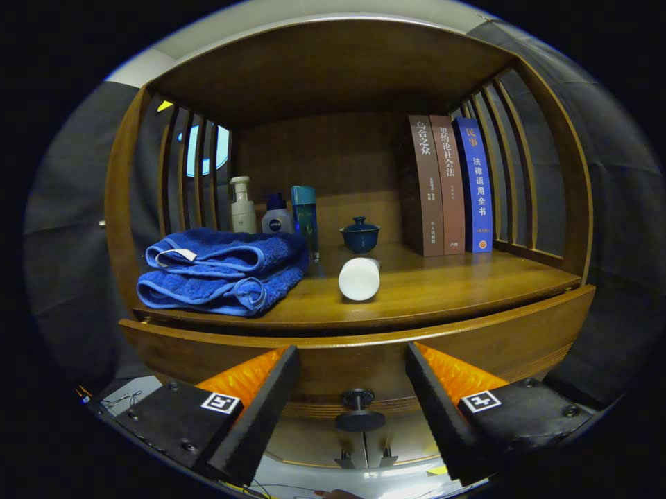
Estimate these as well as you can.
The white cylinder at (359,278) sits 19 cm from the camera.
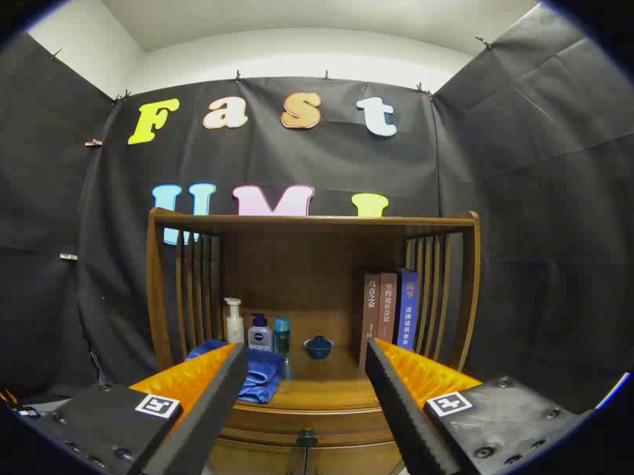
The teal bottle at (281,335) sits 56 cm from the camera.
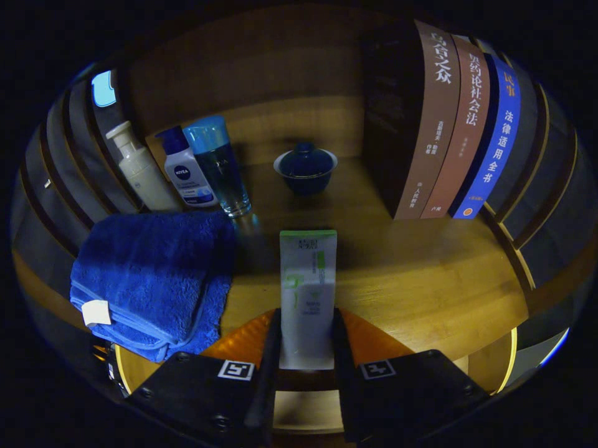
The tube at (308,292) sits 12 cm from the camera.
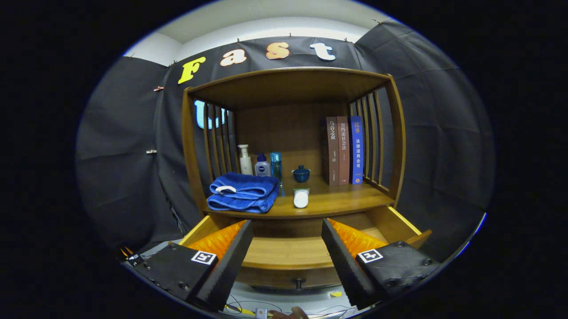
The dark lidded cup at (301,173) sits 53 cm from the camera.
